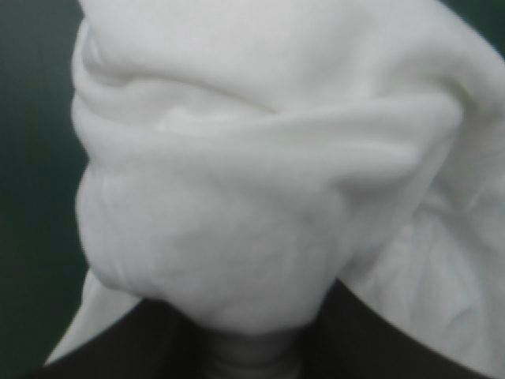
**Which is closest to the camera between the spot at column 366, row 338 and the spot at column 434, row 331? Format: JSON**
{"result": "spot at column 366, row 338"}

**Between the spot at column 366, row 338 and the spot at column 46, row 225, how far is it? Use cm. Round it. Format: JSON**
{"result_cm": 11}

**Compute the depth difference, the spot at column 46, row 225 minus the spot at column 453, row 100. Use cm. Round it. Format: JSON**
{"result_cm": 2}

